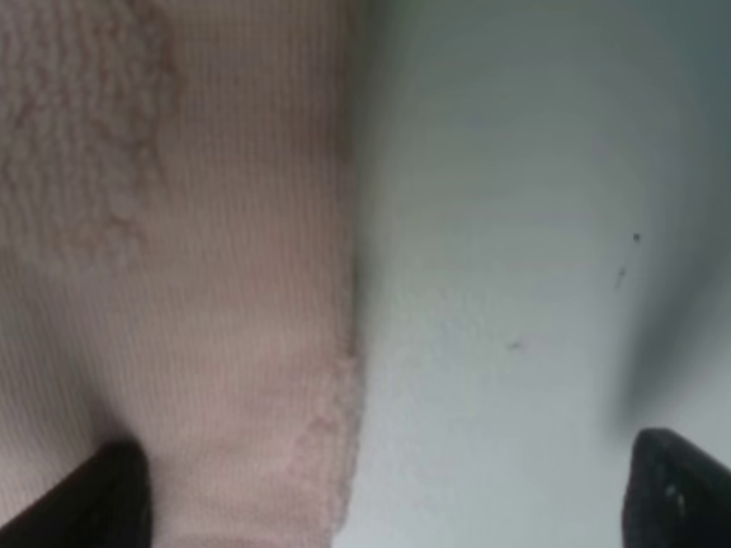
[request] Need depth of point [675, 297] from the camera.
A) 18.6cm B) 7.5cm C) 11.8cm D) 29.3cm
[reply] C)
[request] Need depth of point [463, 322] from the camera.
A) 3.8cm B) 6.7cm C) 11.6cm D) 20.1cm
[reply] C)
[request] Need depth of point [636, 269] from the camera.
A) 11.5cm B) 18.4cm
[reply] A)
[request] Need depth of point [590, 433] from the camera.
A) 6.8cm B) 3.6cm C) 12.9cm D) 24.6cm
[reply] C)
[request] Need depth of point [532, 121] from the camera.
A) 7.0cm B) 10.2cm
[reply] B)
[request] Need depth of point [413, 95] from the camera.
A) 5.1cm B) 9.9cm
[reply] B)
